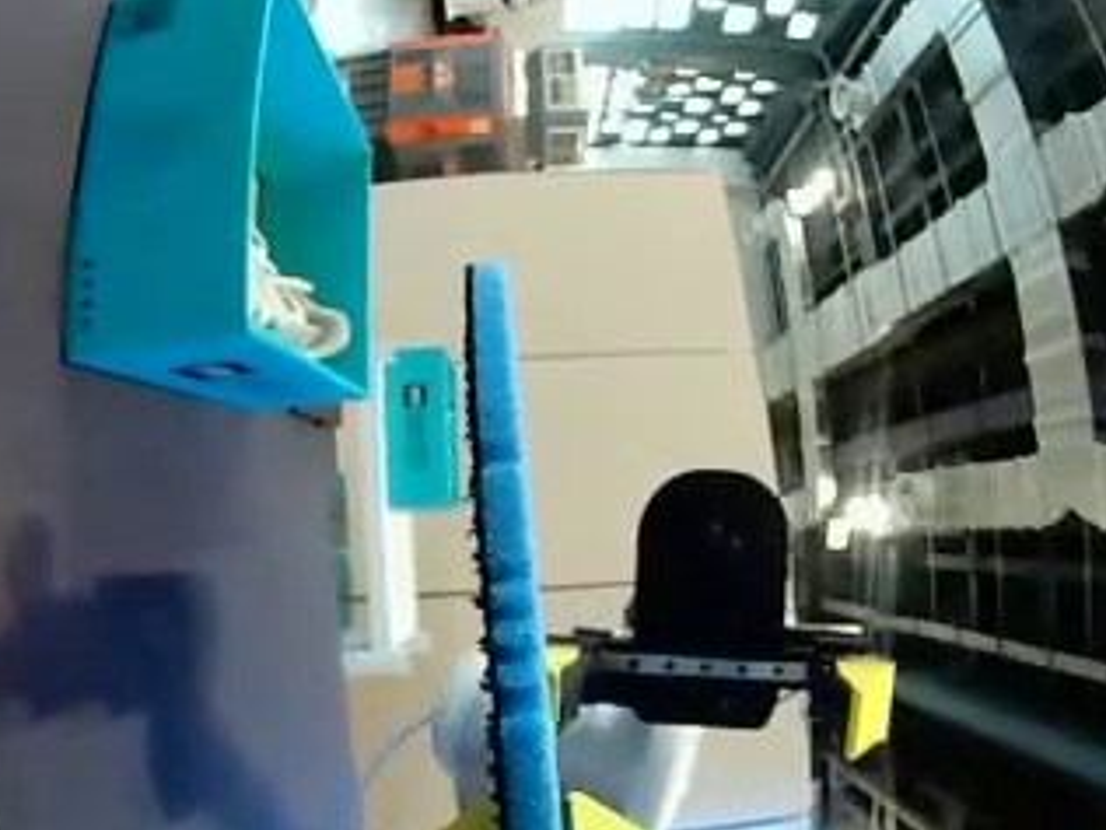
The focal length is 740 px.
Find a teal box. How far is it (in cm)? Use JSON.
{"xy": [425, 429], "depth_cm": 182.6}
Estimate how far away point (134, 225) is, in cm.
39.9
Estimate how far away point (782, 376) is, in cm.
783.8
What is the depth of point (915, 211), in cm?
576.8
